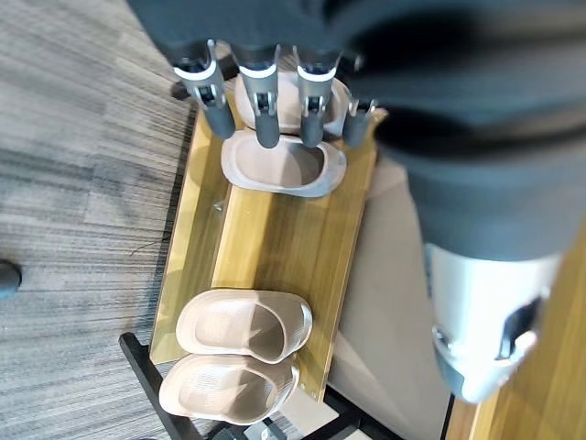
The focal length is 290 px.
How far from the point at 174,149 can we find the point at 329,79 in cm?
61.2

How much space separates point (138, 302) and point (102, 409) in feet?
0.80

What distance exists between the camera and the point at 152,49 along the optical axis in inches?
23.33

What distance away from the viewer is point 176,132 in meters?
0.65

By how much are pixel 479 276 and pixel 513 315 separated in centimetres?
2.3

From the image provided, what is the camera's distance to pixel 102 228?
22.79 inches

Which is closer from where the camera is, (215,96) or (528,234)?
(528,234)

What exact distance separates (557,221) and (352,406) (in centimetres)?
59.7

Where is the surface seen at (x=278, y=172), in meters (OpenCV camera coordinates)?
(-0.033, -0.102, 0.458)

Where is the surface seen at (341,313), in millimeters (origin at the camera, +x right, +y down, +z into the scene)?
(87, 158, 579)

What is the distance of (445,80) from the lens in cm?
5.0

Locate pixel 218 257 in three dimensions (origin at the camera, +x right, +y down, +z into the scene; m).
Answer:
(-0.124, 0.032, 0.438)

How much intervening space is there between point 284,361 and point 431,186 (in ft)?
1.66

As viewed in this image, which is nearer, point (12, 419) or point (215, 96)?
point (215, 96)

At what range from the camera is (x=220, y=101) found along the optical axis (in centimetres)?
13.1

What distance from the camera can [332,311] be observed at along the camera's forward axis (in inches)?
22.02

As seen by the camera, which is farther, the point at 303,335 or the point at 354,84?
the point at 303,335

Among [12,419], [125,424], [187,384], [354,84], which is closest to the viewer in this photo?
[354,84]

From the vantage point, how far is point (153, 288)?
2.185 feet

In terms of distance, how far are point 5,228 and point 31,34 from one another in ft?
1.08

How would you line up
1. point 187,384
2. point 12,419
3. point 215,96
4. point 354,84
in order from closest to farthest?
1. point 354,84
2. point 215,96
3. point 187,384
4. point 12,419

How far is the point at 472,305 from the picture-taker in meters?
0.09

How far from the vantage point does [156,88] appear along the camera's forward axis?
607 mm
